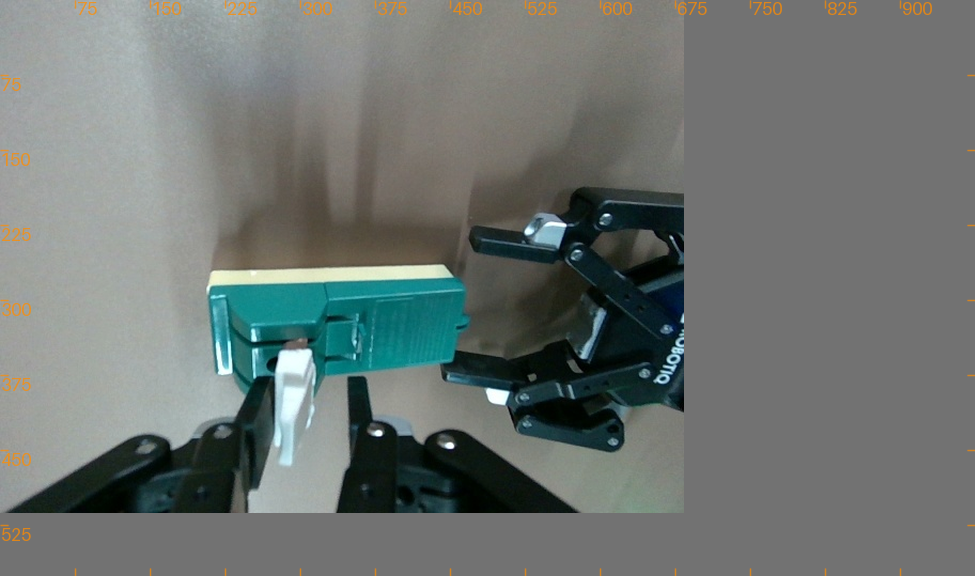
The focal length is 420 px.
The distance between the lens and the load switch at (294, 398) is 15.2 cm.
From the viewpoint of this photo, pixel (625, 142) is 20.9 cm away.
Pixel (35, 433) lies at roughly 22.0 cm from the camera.
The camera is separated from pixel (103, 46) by 15.4 cm.
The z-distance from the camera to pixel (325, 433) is 25.6 cm.
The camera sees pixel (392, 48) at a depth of 17.2 cm.
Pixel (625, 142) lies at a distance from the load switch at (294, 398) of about 20.4 cm.
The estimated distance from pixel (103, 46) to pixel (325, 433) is 22.8 cm.
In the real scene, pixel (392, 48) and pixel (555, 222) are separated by 10.5 cm, point to point.
